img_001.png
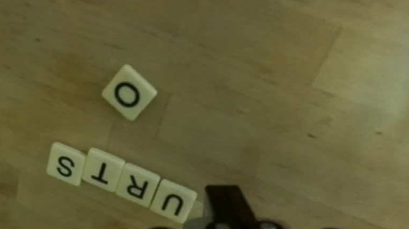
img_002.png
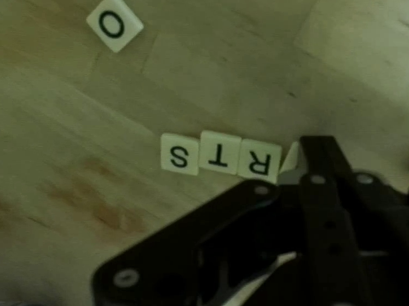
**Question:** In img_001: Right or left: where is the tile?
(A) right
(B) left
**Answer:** (B)

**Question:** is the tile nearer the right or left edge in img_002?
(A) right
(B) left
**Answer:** (B)

